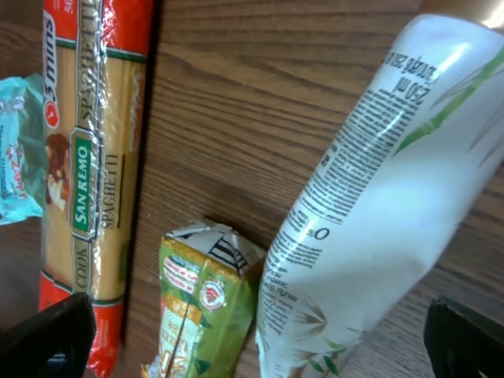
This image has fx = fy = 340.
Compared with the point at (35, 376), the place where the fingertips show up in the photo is higher.
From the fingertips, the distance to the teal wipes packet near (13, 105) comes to 11.2 in.
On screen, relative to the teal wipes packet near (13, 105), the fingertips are lower.
